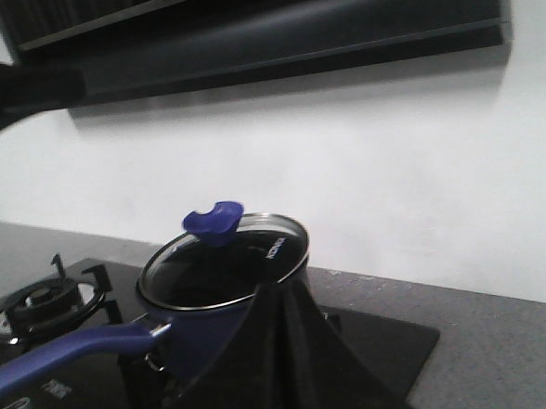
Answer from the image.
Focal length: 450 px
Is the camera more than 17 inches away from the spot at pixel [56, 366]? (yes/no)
no
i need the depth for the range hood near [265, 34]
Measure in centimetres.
58.4 centimetres
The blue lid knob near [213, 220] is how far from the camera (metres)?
0.433 metres
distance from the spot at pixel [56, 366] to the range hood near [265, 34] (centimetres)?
44.2 centimetres
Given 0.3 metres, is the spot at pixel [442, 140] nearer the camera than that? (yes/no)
no
